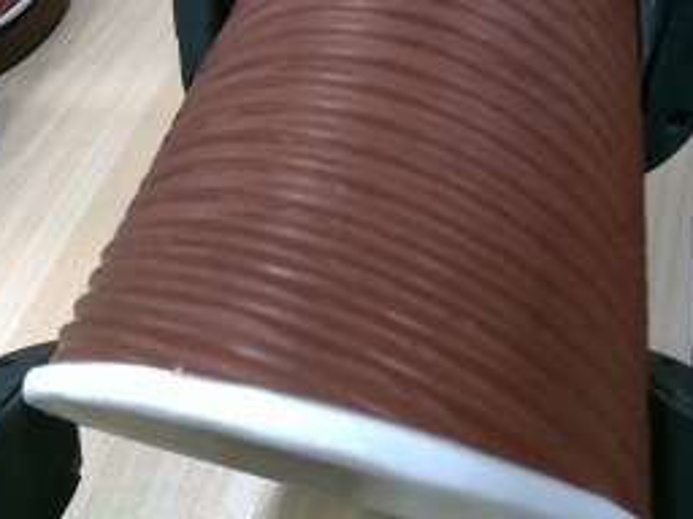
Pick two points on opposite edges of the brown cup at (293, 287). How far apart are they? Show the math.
Physical size ≈ 6.9 cm
Edge pixels: (90, 287), (642, 287)
Apparent size = 642 - 90 = 552 px
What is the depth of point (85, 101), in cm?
25.5
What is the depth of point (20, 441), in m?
0.076
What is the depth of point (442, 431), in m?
0.050
